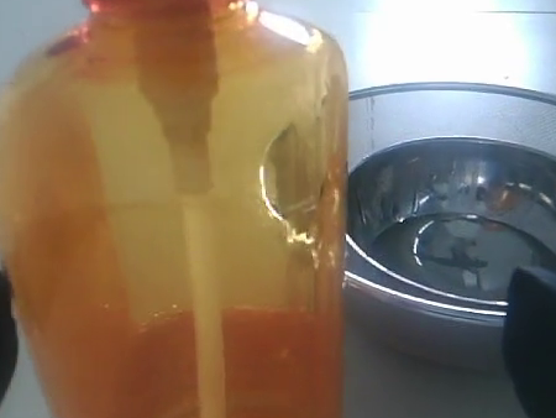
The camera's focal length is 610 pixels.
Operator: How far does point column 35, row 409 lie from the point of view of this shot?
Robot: 31.3 cm
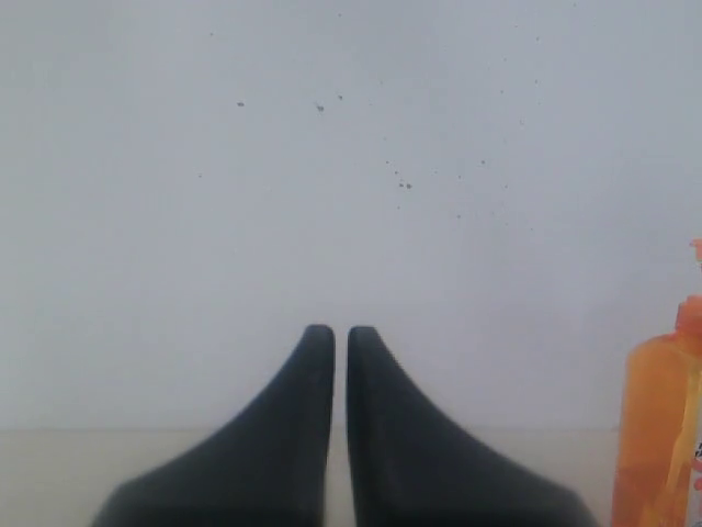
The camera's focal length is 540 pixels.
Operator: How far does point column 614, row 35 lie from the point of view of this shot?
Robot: 61.2 cm
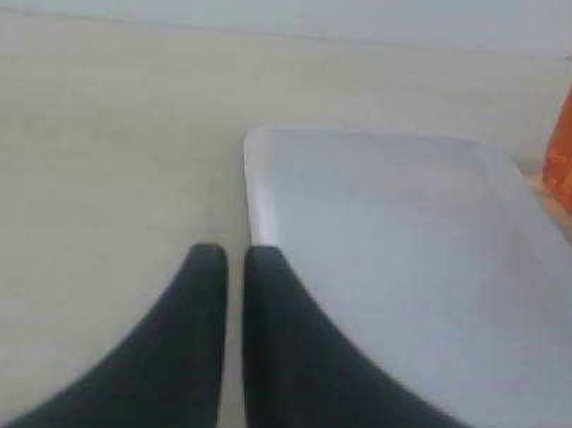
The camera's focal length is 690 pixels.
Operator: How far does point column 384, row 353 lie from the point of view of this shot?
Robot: 36.2 cm
